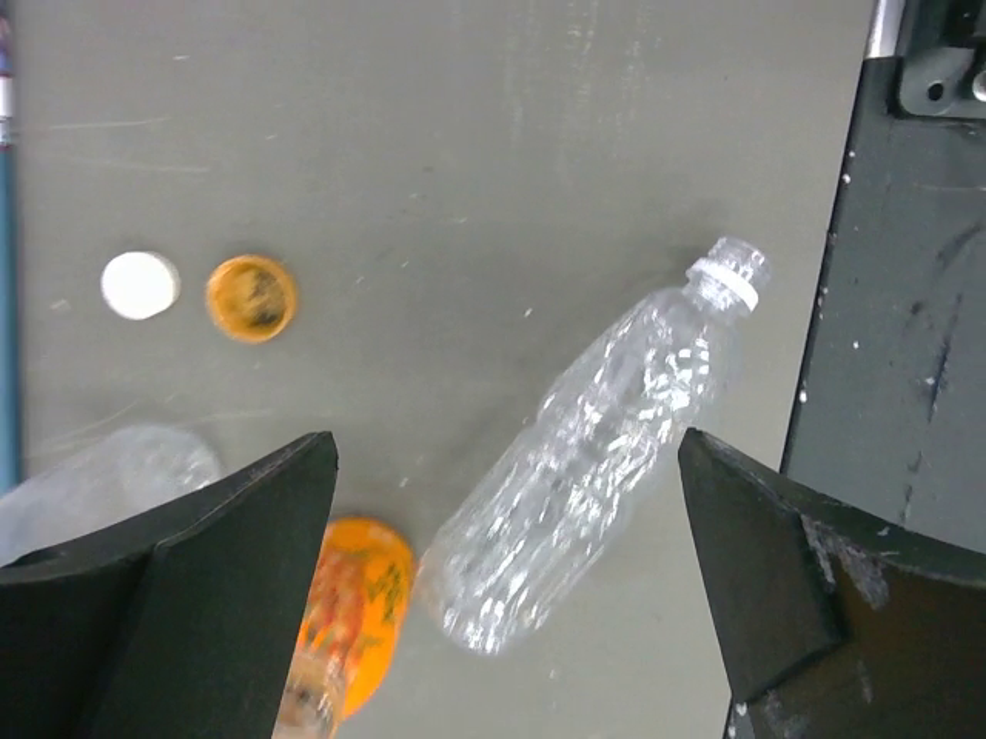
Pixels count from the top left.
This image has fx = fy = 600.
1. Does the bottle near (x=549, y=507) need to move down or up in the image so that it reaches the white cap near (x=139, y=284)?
up
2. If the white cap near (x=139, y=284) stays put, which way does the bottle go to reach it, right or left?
left
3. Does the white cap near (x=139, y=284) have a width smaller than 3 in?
yep
